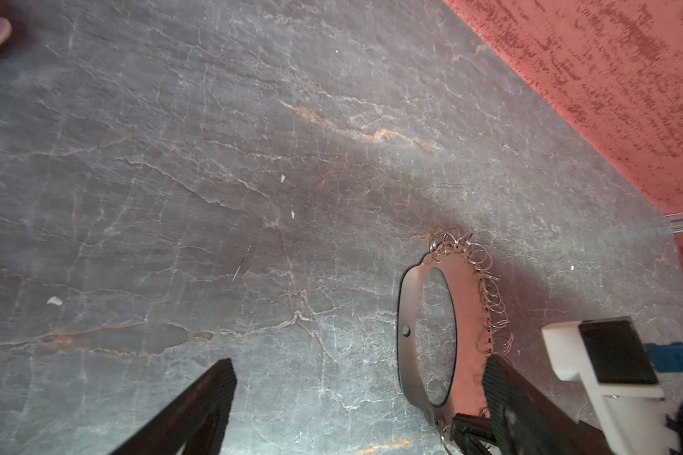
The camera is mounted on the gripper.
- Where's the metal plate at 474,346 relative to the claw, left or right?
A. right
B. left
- A.
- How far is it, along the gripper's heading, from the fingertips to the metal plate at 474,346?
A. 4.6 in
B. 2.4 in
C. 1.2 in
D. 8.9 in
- A.
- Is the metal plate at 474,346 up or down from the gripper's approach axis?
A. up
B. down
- B.
